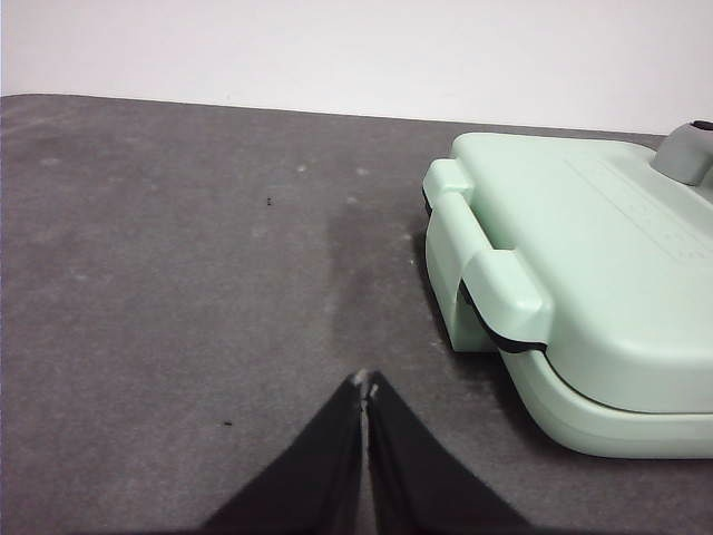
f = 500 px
Which of the two, the point at (664, 503) or the point at (513, 57), is further from the camera?
Answer: The point at (513, 57).
Please report the distance between the lens and the point at (544, 273).
Answer: About 236 mm.
Give me the depth of the point at (666, 486).
Answer: About 242 mm.
Estimate how far from the lens the point at (524, 272) is.
Answer: About 240 mm.
